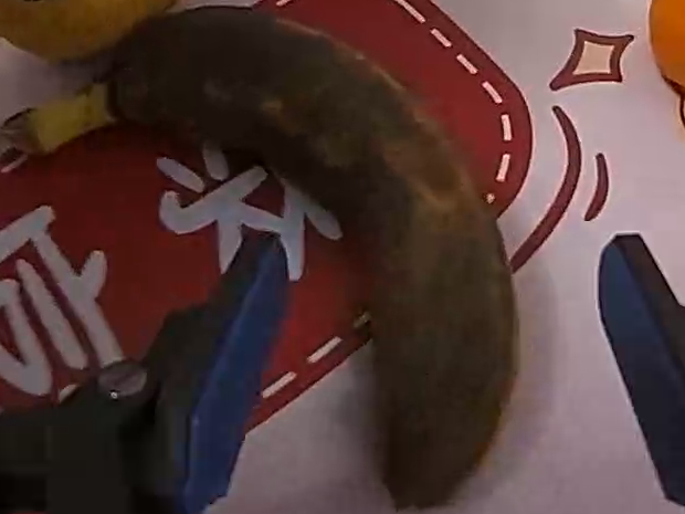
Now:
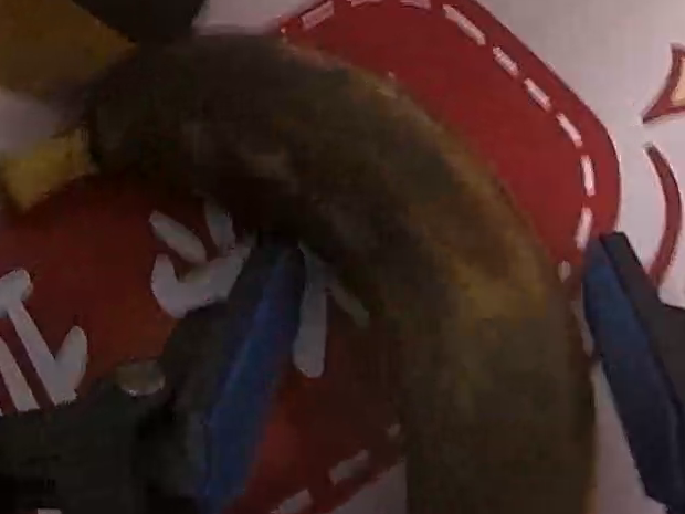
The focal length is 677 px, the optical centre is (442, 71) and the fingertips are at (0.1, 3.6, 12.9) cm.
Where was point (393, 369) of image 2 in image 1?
[364, 273]
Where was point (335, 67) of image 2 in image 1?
[320, 38]
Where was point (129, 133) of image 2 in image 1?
[149, 87]
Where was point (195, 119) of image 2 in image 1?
[205, 78]
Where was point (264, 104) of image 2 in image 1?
[263, 66]
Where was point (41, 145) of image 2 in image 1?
[63, 100]
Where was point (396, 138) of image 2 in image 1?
[371, 94]
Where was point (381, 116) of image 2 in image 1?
[359, 76]
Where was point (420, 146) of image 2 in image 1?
[391, 101]
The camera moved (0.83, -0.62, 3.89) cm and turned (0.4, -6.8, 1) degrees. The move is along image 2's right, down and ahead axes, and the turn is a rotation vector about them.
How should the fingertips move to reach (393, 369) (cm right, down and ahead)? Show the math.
In image 1: (364, 273)
Lens distortion: too large to triangulate
Estimated depth ≈ 9.8 cm
Right of the camera ≈ -0.8 cm
Down from the camera ≈ 4.7 cm
Offset = (right, down, depth) - fingertips = (-0.8, 4.7, 9.8) - (0.1, 3.6, 12.9) = (-0.9, 1.1, -3.1) cm
Between the fingers? maybe
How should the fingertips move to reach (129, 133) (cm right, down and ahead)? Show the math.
In image 1: (149, 87)
Lens distortion: significant, but it mostly cancels in the depth
Without the rotation = (149, 87) rotated by (-0.4, 6.8, -1) degrees = (240, 95)
Shift in x = 240 - 129 = 111 px
Pixels from centre = 240 - 442 = -202 px
Depth = (focal length × move right - pixels from centre × move ahead) / shift = (677 × 0.83 - (-202) × 3.89) / 111 = (561.91 - (-785.78)) / 111 = 1347.69 / 111 = 12.1 cm
Right of the camera ≈ -6.0 cm
Down from the camera ≈ 1.2 cm
Offset = (right, down, depth) - fingertips = (-6.0, 1.2, 12.1) - (0.1, 3.6, 12.9) = (-6.1, -2.4, -0.8) cm
Between the fingers? no
